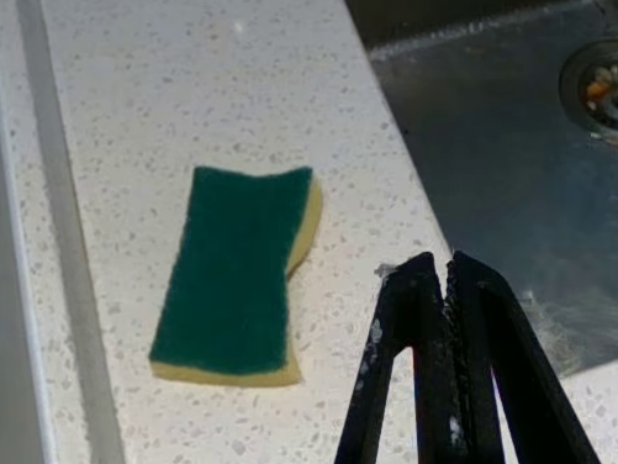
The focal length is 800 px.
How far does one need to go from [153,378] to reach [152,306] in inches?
1.50

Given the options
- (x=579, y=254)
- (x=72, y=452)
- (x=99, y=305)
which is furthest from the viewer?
(x=579, y=254)

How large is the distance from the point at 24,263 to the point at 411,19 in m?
0.442

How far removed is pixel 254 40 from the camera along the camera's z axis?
0.470 m

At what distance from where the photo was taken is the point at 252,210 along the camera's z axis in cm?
39.4

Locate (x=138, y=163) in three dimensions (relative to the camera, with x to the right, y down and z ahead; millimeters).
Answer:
(-88, -34, 427)

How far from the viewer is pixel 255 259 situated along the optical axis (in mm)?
375

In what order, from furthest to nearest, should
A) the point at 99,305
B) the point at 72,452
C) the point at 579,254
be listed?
the point at 579,254 > the point at 99,305 > the point at 72,452

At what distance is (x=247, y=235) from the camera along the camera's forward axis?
0.386 m

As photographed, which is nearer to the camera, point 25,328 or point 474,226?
point 25,328

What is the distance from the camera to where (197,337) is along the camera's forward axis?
35.1cm

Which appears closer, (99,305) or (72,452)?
(72,452)

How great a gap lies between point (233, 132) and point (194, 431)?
170 mm

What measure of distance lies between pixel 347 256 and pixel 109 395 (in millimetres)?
123

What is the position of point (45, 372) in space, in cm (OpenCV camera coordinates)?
(-10.0, 5.4, 30.6)

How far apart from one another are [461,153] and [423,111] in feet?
0.180

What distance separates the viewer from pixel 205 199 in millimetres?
402

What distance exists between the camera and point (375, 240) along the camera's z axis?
0.380 meters

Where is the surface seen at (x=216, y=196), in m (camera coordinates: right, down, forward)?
(-0.045, -0.016, 0.402)

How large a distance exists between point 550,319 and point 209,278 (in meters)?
0.299

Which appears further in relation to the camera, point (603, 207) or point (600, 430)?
point (603, 207)

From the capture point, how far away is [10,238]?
36.7 cm

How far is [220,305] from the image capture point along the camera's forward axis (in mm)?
361
